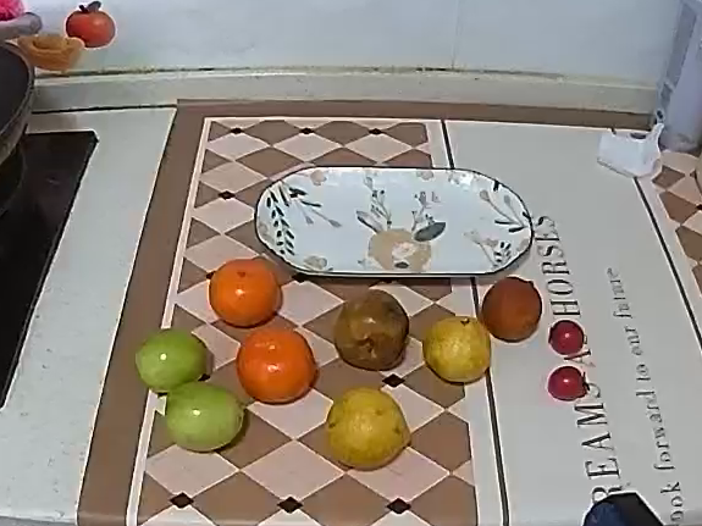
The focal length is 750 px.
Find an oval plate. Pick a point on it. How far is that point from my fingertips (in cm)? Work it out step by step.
Where the fingertips would meet: at (268, 473), depth ≈ 13.1 cm
Oval plate: at (322, 219), depth ≈ 76.6 cm
Forward = object depth − fingertip depth = 76.6 − 13.1 = 63.5 cm
Right of the fingertips ≈ 5.4 cm
Down from the fingertips ≈ -9.5 cm
Straight-line distance = √(forward² + right² + down²) = √(63.5² + 5.4² + (-9.5)²) = 64.4 cm
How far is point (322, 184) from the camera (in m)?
0.790
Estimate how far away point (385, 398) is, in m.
0.558
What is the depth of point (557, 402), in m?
0.607
